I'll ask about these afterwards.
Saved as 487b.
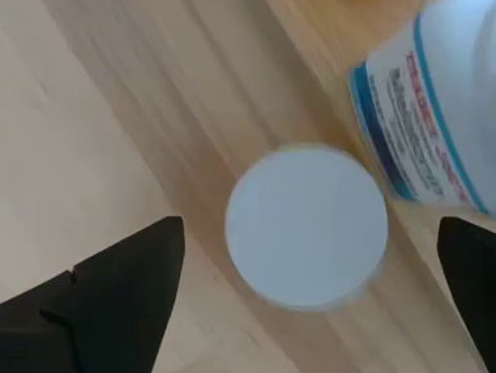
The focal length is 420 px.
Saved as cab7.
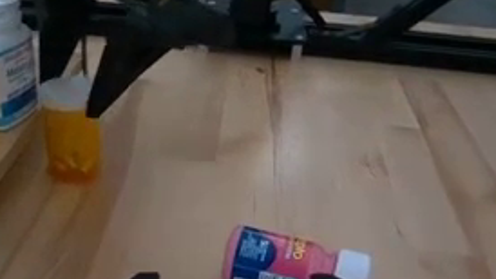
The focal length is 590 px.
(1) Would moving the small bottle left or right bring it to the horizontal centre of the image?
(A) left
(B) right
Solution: (B) right
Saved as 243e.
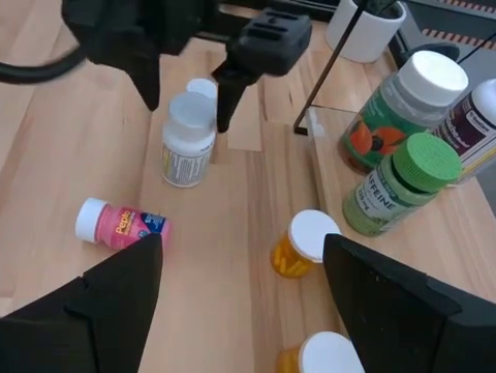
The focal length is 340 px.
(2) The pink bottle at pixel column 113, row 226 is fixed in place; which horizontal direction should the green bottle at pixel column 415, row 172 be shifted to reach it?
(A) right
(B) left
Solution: (B) left
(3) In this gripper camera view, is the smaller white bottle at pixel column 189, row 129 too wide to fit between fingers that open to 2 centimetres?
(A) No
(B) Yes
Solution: (B) Yes
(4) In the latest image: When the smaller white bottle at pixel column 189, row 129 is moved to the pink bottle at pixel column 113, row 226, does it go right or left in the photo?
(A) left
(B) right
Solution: (A) left
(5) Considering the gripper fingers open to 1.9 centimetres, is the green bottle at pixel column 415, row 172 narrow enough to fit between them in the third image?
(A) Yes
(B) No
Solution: (B) No
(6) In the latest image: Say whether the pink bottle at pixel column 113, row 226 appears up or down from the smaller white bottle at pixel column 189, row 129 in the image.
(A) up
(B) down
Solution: (B) down
